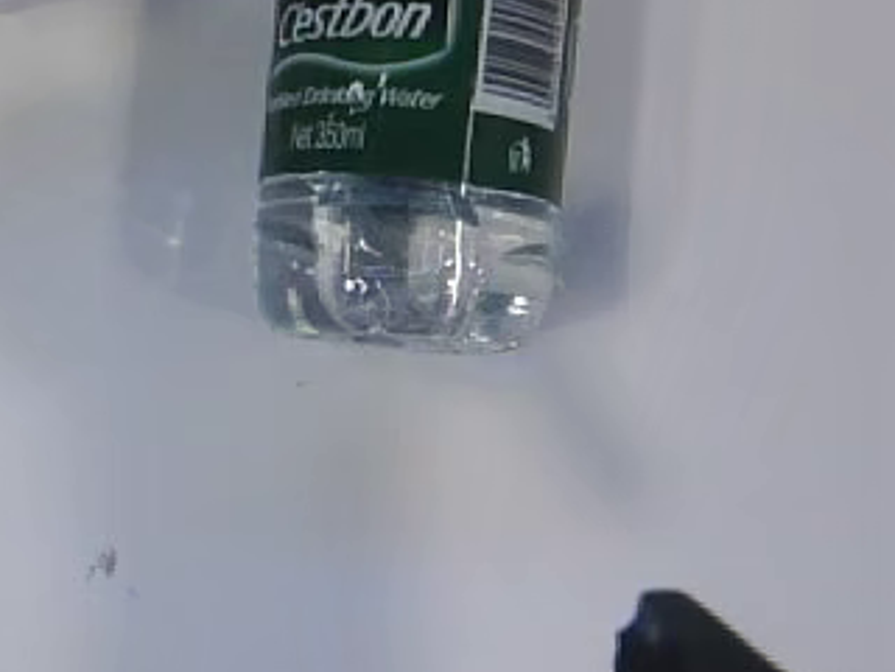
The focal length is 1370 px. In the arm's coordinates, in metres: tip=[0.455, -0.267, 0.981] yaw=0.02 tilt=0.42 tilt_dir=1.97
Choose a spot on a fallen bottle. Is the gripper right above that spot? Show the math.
Fallen bottle: pixel (420, 35)
Going straight down, the gripper lands at: (388, 426)
Gap right in the picture ≈ 0.009 m
Gap up in the picture ≈ 0.079 m
Picture right, in the arm's axes = (cos(yaw), sin(yaw)) = (cos(0.02), sin(0.02)) = (1.000, 0.020)
Picture up, in the arm's axes = (-sin(yaw), cos(yaw)) = (-0.020, 1.000)
Move = gap right × picture right + gap up × picture up = 0.009 × (1.000, 0.020) + 0.079 × (-0.020, 1.000) = (0.007, 0.079) m
Goal = tip + move = (0.455, -0.267) + (0.007, 0.079) = (0.462, -0.188) m
Length of the move = √(0.007² + 0.079²) = 0.079 m
Lined up (within 0.02 m)? 0.079 ≥ 0.02, so no
